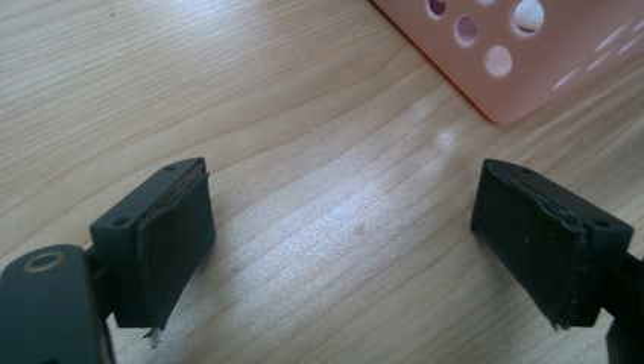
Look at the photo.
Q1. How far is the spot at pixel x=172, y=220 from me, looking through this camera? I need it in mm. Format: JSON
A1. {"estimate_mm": 71}

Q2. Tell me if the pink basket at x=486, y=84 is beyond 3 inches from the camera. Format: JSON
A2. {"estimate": true}

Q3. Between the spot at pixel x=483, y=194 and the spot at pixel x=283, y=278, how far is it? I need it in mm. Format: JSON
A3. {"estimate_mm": 61}

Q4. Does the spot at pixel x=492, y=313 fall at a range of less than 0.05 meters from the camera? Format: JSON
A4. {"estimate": false}

